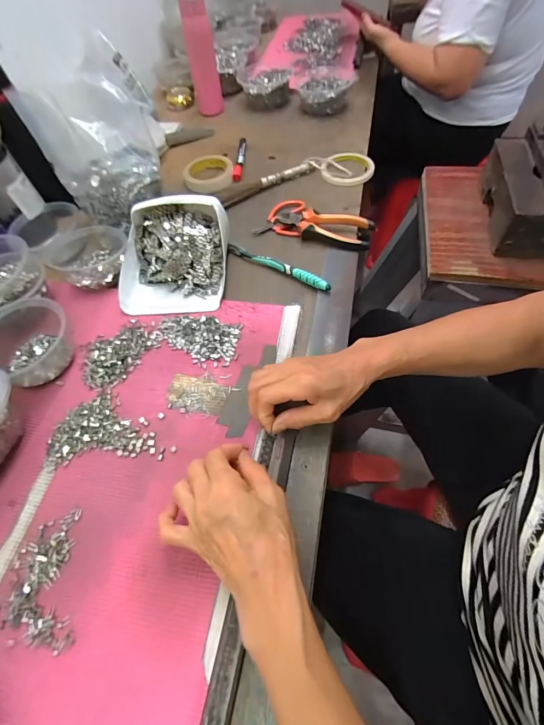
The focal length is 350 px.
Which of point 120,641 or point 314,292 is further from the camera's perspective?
point 314,292

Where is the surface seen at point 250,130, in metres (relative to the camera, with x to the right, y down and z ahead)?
(-0.051, -0.526, 0.733)

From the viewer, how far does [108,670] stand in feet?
0.997

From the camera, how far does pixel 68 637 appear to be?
31.6cm

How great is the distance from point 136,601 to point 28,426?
230 mm

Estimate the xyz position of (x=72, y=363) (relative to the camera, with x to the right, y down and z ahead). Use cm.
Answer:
(-26.1, -0.3, 44.9)

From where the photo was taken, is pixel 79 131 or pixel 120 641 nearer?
pixel 120 641

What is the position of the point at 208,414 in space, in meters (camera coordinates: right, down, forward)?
(-0.074, 0.056, 0.404)

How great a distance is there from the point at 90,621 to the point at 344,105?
96.4cm

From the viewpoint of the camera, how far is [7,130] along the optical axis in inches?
19.58

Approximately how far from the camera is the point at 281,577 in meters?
0.255

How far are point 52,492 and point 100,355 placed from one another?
161 mm

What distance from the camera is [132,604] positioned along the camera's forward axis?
0.326 meters

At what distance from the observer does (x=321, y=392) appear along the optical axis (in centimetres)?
33.6

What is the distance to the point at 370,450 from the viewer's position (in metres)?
1.046

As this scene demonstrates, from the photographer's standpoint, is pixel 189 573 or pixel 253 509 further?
pixel 189 573

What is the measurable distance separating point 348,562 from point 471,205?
0.622 meters

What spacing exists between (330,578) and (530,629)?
1.073 feet

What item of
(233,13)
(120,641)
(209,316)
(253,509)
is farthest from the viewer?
(233,13)

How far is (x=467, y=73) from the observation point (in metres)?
0.760

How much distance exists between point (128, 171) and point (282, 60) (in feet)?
2.545

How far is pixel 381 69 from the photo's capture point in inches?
36.19

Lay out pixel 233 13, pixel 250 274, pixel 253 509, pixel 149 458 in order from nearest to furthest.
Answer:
1. pixel 253 509
2. pixel 149 458
3. pixel 250 274
4. pixel 233 13
